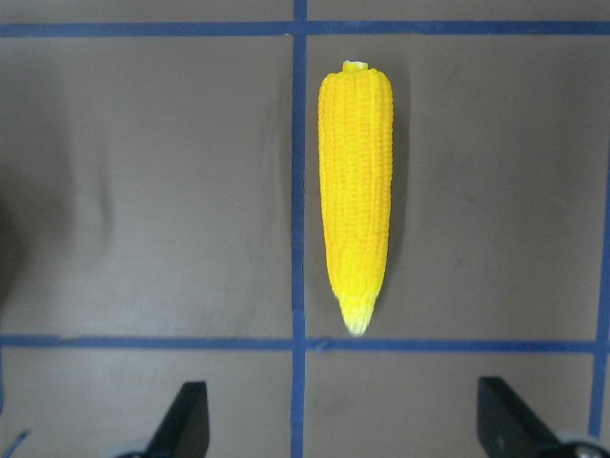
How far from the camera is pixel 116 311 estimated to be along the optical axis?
346 mm

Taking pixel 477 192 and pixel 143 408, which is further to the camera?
pixel 143 408

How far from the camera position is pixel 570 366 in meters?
0.343

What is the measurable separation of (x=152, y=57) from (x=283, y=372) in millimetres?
257

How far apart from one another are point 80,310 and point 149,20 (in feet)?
0.740

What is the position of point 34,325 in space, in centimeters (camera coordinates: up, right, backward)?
(-7.5, -21.4, -34.8)

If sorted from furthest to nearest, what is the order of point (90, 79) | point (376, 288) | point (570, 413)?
point (570, 413) > point (90, 79) > point (376, 288)

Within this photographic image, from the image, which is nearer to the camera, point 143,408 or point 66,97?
point 66,97

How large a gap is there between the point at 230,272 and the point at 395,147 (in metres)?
0.156

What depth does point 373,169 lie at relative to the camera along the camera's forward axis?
28.6cm

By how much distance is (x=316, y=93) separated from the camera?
324mm

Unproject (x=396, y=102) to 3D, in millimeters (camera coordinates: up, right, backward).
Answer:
(94, 66, -324)

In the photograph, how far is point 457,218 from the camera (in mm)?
332

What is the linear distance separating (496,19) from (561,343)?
9.76 inches

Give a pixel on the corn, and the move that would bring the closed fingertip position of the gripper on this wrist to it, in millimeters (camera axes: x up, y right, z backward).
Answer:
(355, 192), offset (83, 20, -126)

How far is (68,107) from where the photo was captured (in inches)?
12.92

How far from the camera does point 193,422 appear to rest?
0.127 meters

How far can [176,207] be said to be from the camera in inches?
13.20
